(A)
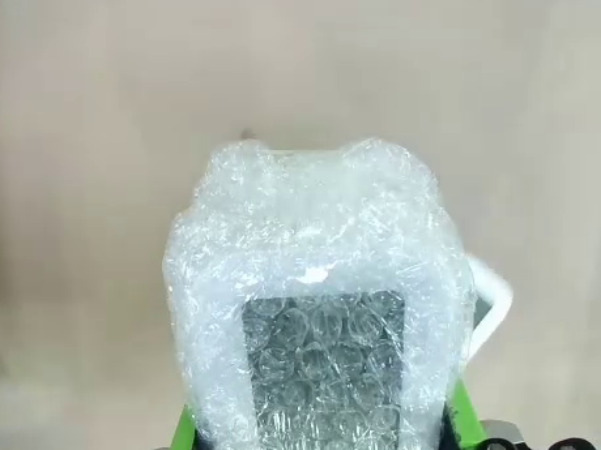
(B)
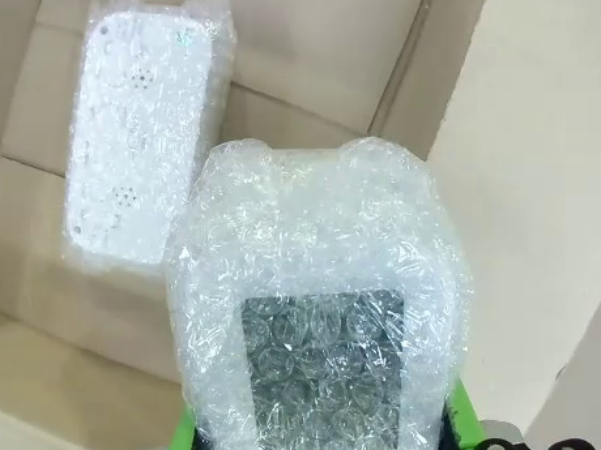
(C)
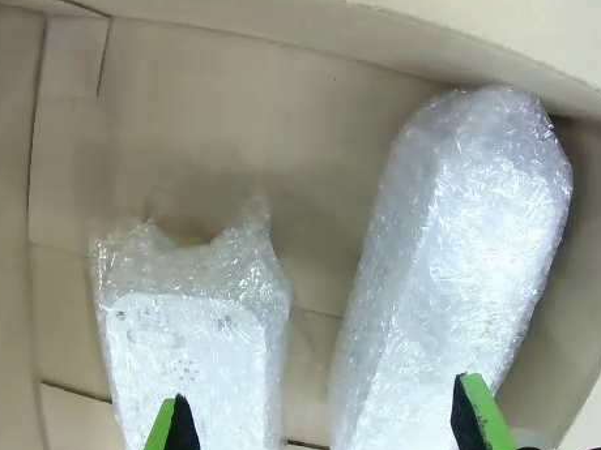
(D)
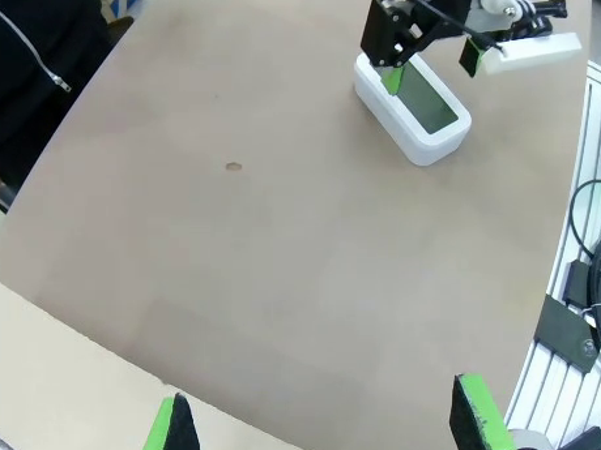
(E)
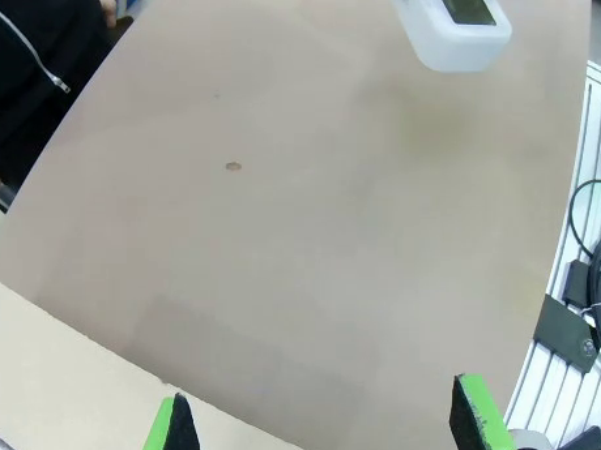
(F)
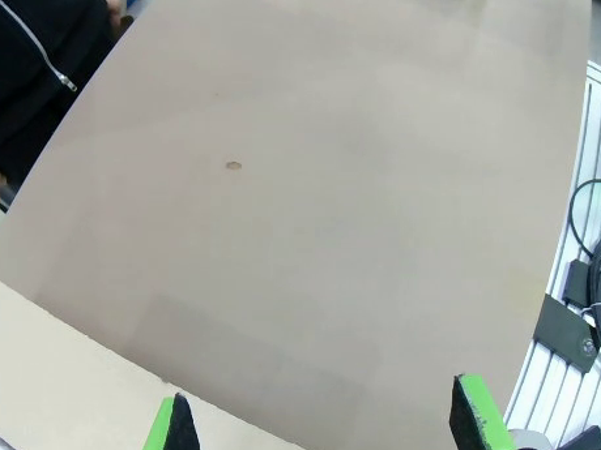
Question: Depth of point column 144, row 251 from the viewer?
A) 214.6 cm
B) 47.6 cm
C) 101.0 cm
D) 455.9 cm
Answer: B)

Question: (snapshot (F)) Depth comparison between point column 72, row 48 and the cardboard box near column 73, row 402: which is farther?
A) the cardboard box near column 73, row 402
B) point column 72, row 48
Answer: B)

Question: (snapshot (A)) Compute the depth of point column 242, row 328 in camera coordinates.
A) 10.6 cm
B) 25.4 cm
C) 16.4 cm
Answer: A)

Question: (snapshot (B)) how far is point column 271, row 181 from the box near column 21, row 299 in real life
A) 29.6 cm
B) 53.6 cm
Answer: A)

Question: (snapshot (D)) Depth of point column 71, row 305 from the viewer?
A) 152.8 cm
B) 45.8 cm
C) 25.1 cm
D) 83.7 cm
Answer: B)

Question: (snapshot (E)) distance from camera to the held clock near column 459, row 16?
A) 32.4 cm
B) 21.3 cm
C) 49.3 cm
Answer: A)

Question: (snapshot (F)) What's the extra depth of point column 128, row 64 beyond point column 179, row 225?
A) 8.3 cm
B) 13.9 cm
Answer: A)

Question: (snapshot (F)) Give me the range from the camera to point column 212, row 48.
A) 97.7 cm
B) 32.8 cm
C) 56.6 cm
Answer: C)

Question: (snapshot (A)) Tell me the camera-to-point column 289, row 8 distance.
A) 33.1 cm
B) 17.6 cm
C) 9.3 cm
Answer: A)

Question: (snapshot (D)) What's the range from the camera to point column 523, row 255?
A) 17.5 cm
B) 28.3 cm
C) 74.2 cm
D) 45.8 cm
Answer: D)

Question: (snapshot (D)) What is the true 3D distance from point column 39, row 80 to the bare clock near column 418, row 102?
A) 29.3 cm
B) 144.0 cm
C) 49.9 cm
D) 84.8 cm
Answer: C)

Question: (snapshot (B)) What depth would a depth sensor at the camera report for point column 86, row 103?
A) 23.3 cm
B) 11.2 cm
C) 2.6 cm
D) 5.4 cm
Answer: A)

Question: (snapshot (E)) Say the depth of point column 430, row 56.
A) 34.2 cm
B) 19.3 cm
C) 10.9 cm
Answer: A)

